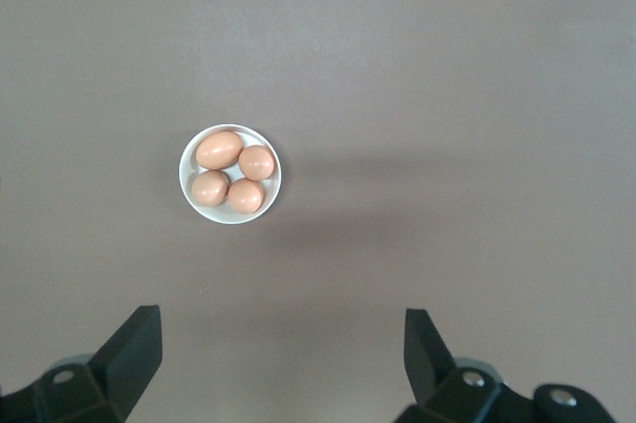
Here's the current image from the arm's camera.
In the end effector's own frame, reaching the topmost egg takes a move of 10.0cm left, 3.9cm up and 33.2cm forward.
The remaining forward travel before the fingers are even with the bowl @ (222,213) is 33.5cm.
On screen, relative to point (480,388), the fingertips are higher.
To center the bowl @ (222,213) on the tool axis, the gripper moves 9.7cm left and 3.4cm down.
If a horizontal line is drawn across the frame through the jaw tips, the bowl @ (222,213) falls above it.
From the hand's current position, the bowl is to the left.
